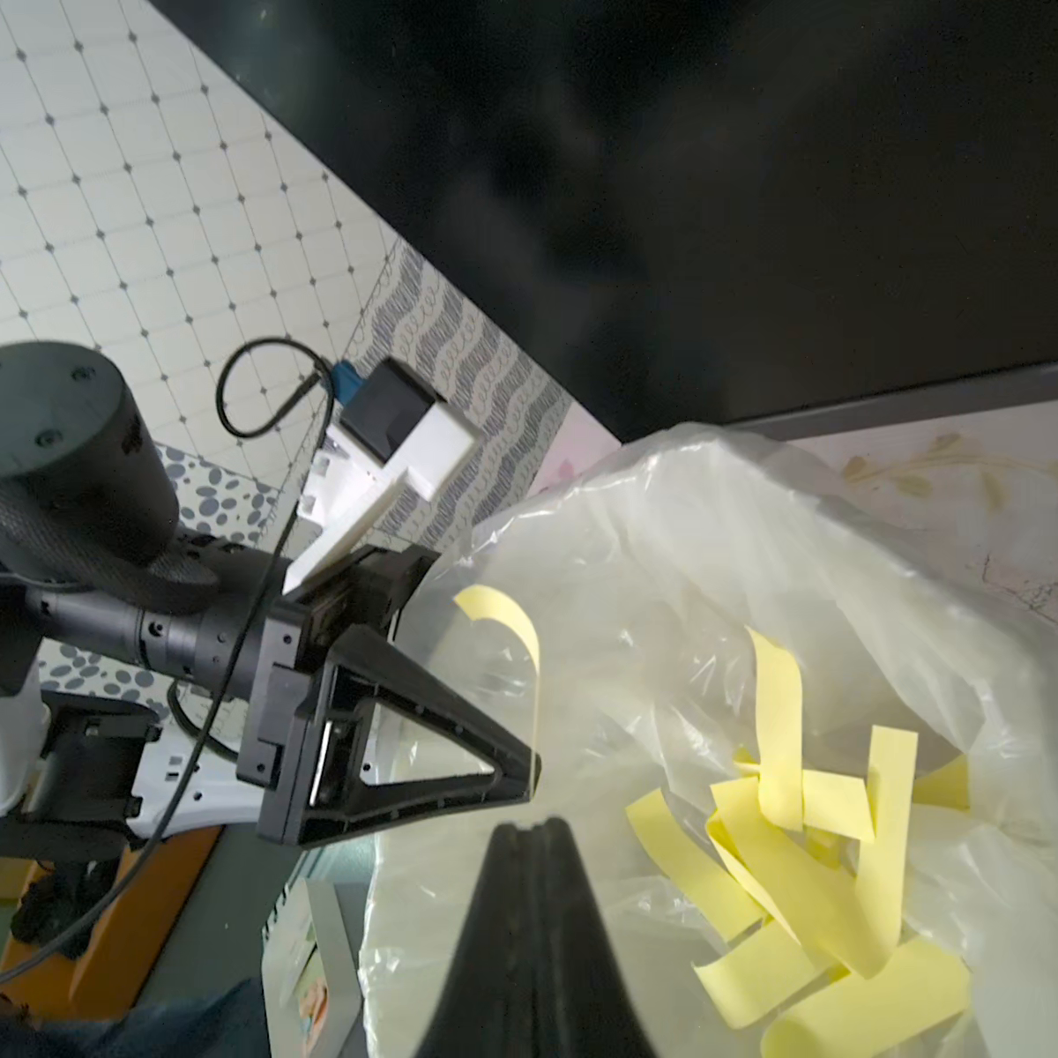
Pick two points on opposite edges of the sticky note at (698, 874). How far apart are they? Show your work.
Real span: about 6.5 cm
Edges: (635, 801), (745, 928)
Apparent span = sqrt((745 - 635)^2 + (928 - 801)^2) = 168 px
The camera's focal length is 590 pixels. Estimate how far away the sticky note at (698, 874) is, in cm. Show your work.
Distance = focal length * real span / apparent span = 590 * 6.5 / 168 = 22.8 cm
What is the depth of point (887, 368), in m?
0.213
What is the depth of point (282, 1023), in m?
0.714
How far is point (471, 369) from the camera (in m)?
0.743
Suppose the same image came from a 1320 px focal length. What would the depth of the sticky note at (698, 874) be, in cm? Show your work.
Distance = focal length * real span / apparent span = 1320 * 6.5 / 168 = 51.1 cm
